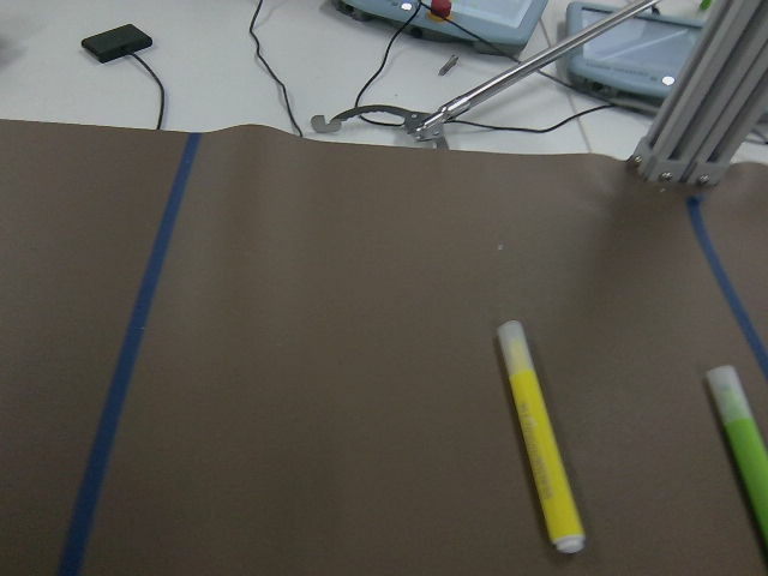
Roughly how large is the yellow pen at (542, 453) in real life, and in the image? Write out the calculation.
Real span: about 13.3 cm
Edges: (503, 324), (572, 552)
Apparent span = sqrt((572 - 503)^2 + (552 - 324)^2) = 238 px
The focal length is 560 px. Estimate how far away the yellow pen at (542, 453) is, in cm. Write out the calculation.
Depth = focal length * real span / apparent span = 560 * 13.3 / 238 = 31.3 cm
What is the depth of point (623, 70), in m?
0.712
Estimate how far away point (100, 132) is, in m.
0.445
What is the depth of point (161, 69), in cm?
69.0
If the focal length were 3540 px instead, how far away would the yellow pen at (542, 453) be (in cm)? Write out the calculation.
Depth = focal length * real span / apparent span = 3540 * 13.3 / 238 = 197.8 cm
